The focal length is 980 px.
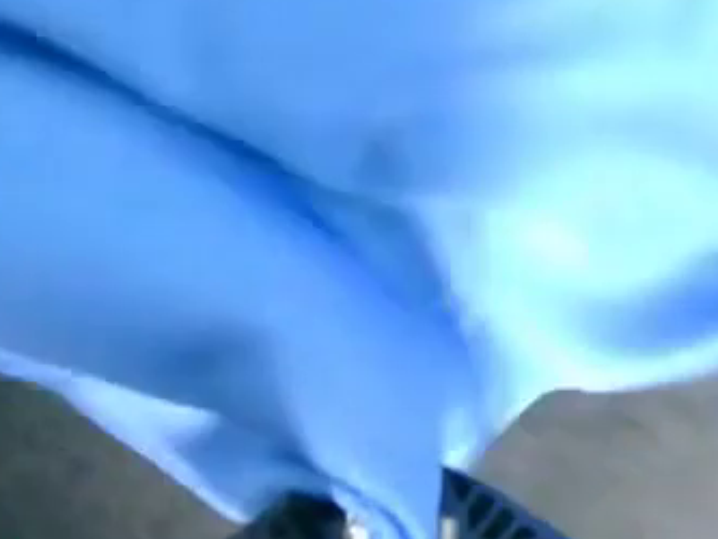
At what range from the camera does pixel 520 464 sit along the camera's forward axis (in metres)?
0.193

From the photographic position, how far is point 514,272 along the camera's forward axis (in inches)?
6.54

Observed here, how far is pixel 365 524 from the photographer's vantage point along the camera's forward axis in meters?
0.119

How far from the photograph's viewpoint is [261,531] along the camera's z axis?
11.3 cm

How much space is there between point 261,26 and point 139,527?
106 mm

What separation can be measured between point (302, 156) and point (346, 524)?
0.220 feet

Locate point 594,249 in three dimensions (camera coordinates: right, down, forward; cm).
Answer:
(4.0, -0.4, 16.6)

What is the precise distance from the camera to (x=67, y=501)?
0.671 ft

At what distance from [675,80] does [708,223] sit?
25 millimetres

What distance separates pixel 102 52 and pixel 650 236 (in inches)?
3.70

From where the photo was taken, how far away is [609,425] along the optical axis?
189 mm

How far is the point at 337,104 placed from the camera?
6.41 inches

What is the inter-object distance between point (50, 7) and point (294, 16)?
3.7 cm

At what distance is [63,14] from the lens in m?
0.160

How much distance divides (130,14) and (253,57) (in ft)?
0.064

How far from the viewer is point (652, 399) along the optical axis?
0.611 ft

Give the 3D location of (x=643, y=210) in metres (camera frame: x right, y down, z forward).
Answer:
(0.048, -0.010, 0.164)

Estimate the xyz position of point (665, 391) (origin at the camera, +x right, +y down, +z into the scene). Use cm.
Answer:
(5.9, 2.4, 18.5)
